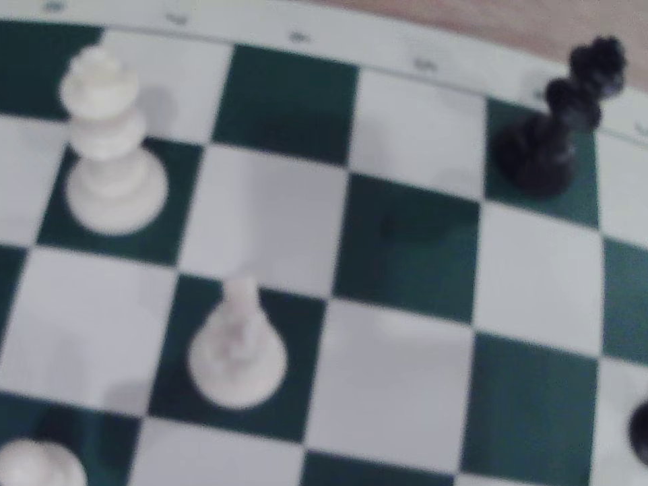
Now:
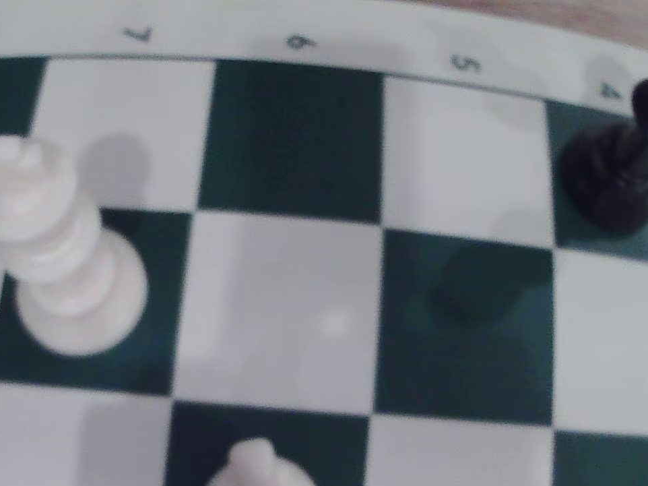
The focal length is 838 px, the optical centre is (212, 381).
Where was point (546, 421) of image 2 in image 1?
[467, 322]
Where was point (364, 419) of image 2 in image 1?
[323, 303]
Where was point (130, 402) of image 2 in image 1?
[145, 270]
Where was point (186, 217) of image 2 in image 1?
[201, 148]
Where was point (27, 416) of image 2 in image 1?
[63, 276]
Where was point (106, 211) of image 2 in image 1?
[141, 137]
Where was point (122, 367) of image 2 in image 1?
[142, 245]
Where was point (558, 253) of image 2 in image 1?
[485, 205]
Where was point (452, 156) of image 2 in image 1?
[408, 128]
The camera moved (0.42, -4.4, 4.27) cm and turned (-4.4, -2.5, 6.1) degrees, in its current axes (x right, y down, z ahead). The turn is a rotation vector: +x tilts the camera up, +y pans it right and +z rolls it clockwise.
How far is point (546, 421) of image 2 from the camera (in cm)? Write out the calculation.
Same point in image 1: (467, 322)
Lens distortion: too large to triangulate
Depth by eye ~ 14.9 cm
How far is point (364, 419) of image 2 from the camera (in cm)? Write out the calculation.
Same point in image 1: (323, 303)
Lens distortion: small
With the camera's turn undone = (323, 303) rotated by (4.4, 2.5, -6.1) degrees = (349, 223)
Shift in y = 223 - 419 = -196 px
Pixels from centre = 223 - 381 = -158 px
Depth = (focal length * move down - pixels from centre * move ahead) / shift = (838 * (-4.4) - (-158) * 4.27) / (-196) = (-3687.2 - (-674.66)) / (-196) = -3012.54 / (-196) = 15.4 cm
